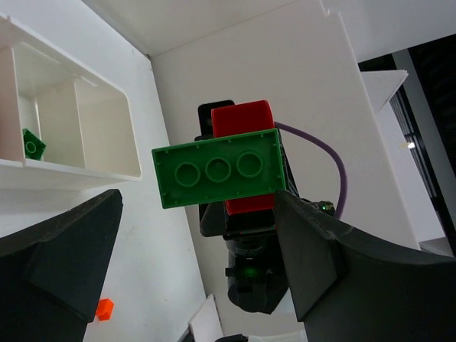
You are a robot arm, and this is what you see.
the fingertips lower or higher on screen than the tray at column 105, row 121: lower
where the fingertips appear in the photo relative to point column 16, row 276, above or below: above
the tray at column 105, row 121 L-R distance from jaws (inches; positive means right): -6
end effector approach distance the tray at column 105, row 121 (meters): 0.25
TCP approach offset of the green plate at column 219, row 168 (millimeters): 12
